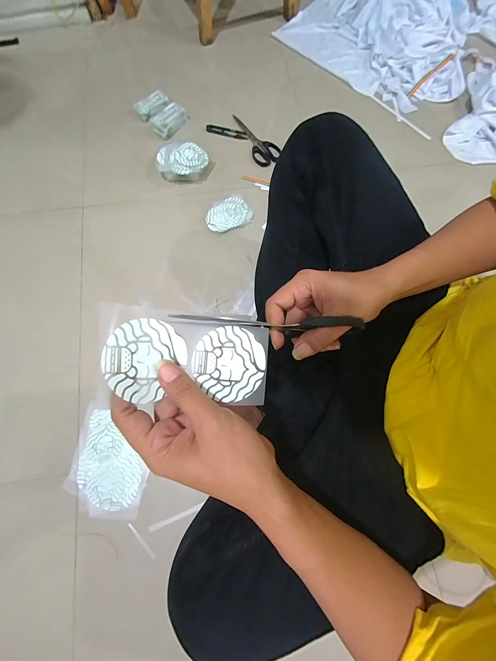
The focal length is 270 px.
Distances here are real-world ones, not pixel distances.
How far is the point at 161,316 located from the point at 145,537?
457 mm

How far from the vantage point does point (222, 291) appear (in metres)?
0.606

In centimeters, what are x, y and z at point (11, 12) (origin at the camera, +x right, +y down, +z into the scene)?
(-68.5, -92.5, 79.1)

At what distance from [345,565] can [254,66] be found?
3.780 ft

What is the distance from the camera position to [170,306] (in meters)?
0.597

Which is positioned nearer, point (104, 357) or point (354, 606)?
point (104, 357)

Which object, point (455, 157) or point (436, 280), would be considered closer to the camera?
point (436, 280)

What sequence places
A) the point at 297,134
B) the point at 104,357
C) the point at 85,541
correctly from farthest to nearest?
1. the point at 85,541
2. the point at 297,134
3. the point at 104,357

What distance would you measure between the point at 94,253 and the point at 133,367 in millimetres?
534

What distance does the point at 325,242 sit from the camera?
40.9 centimetres

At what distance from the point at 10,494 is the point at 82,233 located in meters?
0.552

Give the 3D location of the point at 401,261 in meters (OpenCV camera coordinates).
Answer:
(0.174, -0.078, 0.308)

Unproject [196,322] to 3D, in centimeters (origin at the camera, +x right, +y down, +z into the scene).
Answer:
(-4.6, -0.7, 24.1)

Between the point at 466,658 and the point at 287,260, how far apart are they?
1.455 ft

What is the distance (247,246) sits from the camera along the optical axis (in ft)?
2.108

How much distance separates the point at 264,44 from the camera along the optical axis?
2.690 feet

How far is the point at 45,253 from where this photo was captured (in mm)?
621

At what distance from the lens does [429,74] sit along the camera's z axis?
78.9 centimetres

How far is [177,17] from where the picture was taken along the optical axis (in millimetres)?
844

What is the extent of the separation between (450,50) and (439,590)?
1.343 metres

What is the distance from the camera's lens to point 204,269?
616 mm

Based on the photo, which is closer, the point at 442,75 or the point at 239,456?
the point at 239,456

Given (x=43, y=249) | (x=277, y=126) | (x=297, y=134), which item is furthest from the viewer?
(x=277, y=126)
